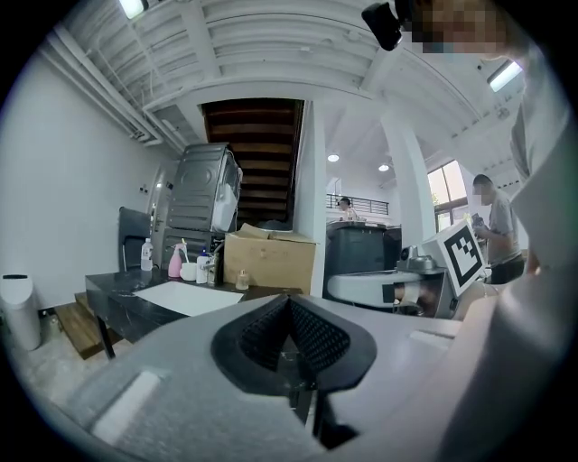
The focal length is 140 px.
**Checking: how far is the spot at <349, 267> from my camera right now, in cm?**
About 110.6 cm.

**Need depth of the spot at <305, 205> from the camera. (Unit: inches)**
About 57.0 in.

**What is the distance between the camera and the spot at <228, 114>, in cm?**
About 140.3 cm.

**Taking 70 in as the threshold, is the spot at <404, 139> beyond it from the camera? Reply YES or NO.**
NO.

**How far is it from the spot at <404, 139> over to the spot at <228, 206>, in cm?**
About 187.5 cm.

